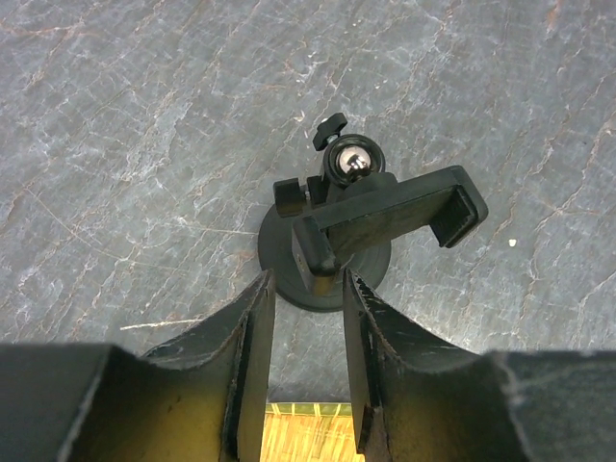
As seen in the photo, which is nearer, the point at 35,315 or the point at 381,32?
the point at 35,315

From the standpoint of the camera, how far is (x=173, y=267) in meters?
0.322

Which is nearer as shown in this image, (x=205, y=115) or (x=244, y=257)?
(x=244, y=257)

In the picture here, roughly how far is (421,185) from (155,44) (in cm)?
35.2

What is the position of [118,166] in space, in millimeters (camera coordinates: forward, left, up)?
(343, 178, 61)

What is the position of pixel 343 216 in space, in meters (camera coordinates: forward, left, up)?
(0.135, -0.011, 0.006)

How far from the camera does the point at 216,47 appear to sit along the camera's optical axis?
378mm

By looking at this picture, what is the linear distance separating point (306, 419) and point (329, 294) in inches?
3.70

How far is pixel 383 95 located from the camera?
1.210 feet

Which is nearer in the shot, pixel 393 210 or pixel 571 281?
pixel 393 210

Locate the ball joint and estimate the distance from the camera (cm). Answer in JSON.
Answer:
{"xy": [348, 159], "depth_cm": 16.1}

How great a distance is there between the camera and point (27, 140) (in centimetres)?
34.7

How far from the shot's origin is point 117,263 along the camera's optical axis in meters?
0.321

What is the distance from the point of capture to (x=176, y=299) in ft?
1.033

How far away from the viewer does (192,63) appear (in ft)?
1.222

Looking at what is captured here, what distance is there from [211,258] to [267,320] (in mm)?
220

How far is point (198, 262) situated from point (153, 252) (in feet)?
0.133

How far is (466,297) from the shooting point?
32.1cm
